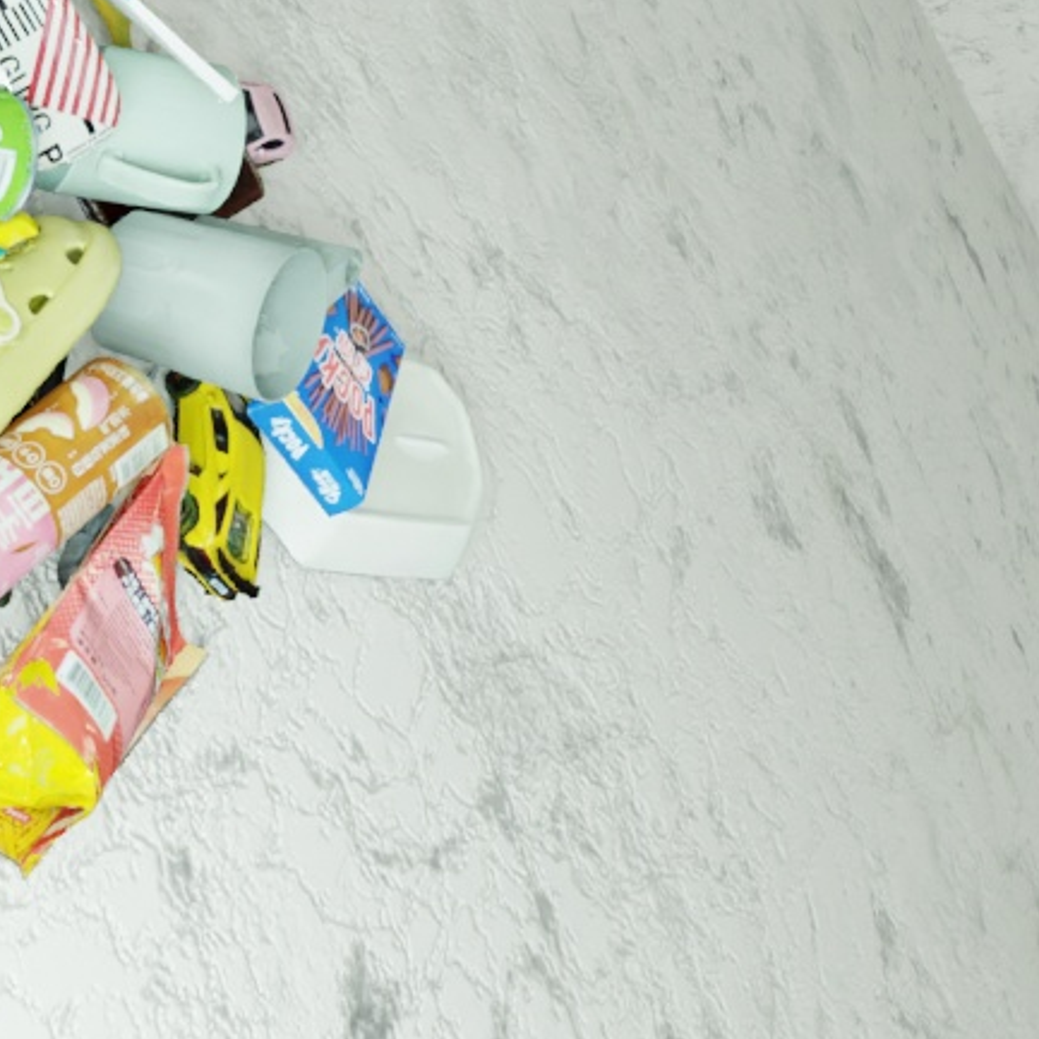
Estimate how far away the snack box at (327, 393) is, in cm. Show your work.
Endpoints: (351, 283), (327, 514)
Physical span ~ 13.4 cm
Span in the image = sqrt((351 - 327)**2 + (514 - 283)**2) = 232 px
Focal length ~ 2200 px
Depth = focal length * physical span / span in the image = 2200 * 13.4 / 232 = 127.1 cm
